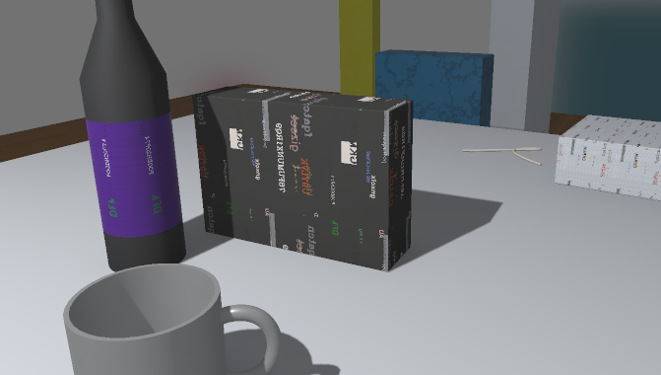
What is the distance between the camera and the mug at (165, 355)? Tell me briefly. Estimated at 12.5 inches.
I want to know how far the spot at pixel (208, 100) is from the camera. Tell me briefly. Maybe 23.1 inches.
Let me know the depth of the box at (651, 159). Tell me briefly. Looks like 27.3 inches.
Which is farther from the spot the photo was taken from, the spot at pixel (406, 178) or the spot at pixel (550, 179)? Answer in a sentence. The more distant is the spot at pixel (550, 179).
